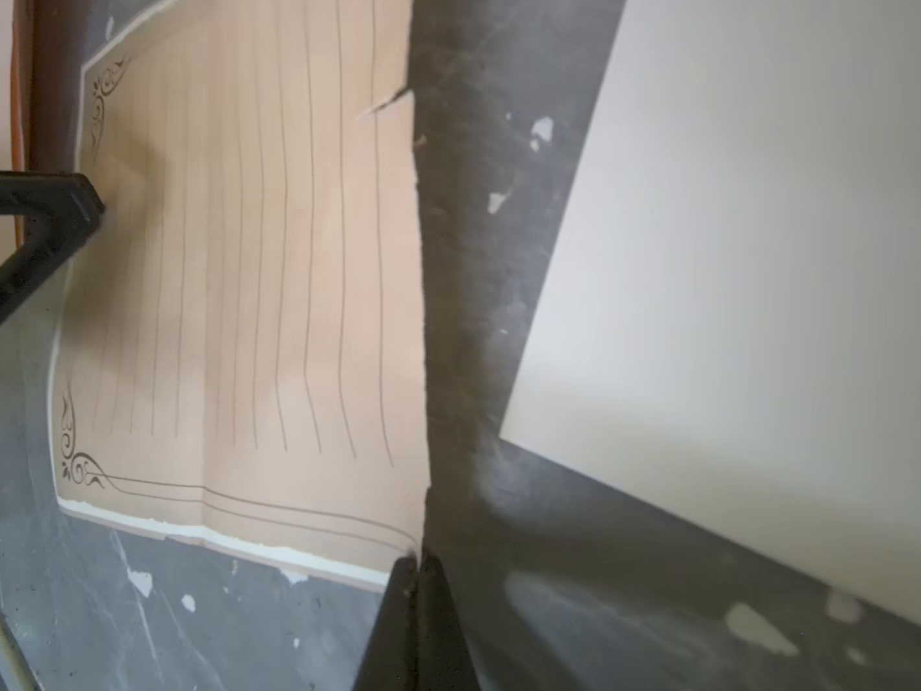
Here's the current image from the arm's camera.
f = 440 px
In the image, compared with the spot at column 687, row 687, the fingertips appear higher.
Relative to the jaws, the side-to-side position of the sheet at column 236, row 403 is 5.2 centimetres left.
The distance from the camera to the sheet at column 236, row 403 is 13.1 centimetres.
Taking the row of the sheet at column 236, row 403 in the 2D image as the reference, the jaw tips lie below it.
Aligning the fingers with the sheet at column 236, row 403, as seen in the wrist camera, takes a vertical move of 1.1 centimetres up.
